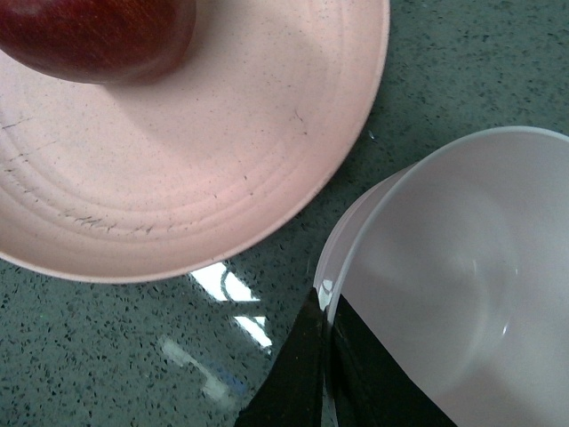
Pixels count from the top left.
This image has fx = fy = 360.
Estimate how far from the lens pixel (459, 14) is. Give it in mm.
181mm
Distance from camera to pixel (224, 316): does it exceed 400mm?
no
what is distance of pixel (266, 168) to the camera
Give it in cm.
16.7cm
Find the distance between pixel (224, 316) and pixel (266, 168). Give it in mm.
74mm
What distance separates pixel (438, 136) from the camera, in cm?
17.9cm
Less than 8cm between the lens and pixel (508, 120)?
no
